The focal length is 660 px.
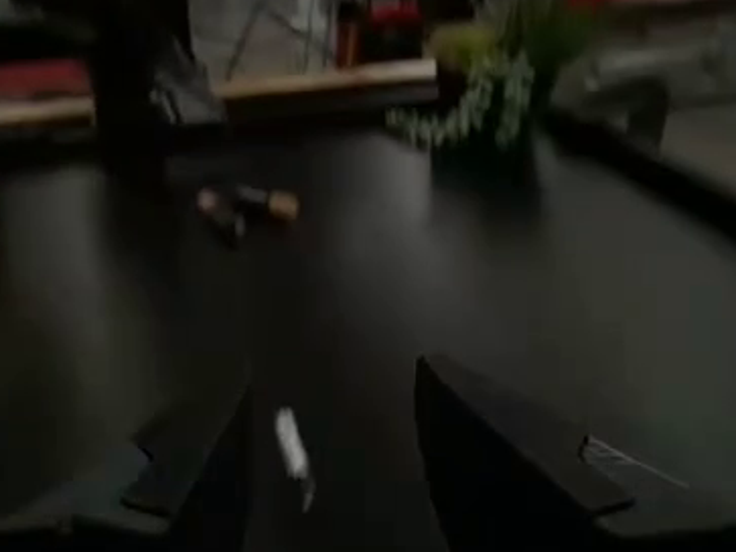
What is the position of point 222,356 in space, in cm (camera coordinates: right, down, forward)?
(-7.2, 3.9, 31.5)

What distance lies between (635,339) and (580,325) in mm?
25

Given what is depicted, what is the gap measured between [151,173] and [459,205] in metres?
0.235

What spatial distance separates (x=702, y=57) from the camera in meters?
3.414

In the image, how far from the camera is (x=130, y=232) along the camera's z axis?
16.39 inches

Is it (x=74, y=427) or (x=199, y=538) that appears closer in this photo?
(x=199, y=538)

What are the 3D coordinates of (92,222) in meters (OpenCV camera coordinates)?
(-0.188, -0.037, 0.425)

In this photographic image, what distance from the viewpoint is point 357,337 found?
0.334 metres

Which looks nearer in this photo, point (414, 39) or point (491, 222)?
point (491, 222)

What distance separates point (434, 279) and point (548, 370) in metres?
0.088

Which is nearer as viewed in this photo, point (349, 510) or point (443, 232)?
point (349, 510)

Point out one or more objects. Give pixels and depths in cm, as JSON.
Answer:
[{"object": "white battery", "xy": [292, 443], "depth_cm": 25.8}]

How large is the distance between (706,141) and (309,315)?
2969 millimetres

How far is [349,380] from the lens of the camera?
1.005ft

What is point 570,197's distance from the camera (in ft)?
1.586

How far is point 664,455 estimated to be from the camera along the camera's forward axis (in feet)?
0.918

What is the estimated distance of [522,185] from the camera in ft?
1.633

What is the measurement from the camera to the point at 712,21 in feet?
11.139
